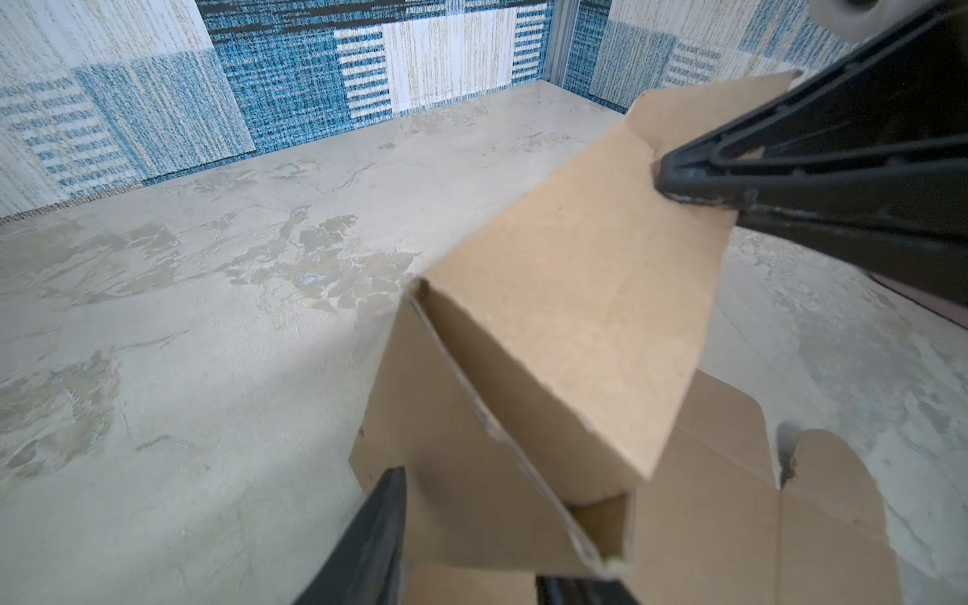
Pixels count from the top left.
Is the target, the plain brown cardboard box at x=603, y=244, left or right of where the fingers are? right
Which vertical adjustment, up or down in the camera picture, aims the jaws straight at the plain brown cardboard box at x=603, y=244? up
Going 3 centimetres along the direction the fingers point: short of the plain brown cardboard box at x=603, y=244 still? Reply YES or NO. NO
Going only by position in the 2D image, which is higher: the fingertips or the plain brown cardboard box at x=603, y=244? the plain brown cardboard box at x=603, y=244
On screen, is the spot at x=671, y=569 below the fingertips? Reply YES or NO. YES
